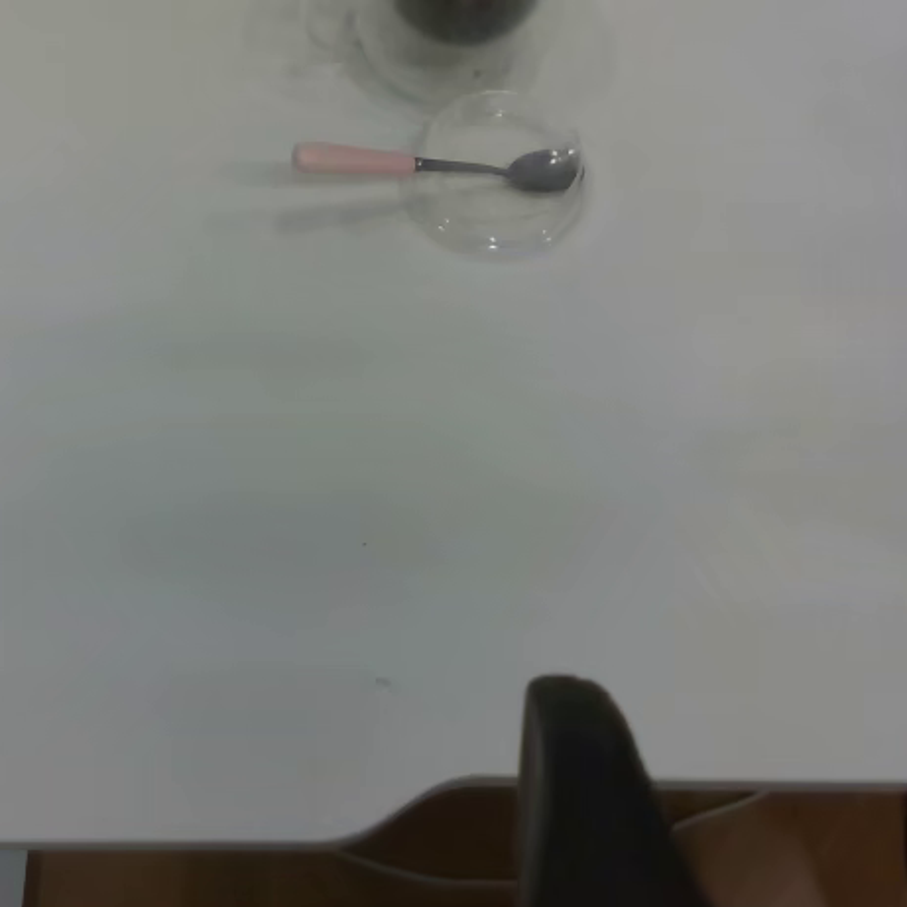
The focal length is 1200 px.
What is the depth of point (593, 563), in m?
0.502
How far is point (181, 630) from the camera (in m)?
0.482
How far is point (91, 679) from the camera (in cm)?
47.2
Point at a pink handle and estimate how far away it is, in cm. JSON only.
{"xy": [317, 158], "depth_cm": 57.5}
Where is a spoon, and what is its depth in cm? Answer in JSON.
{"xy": [540, 172], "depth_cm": 57.8}
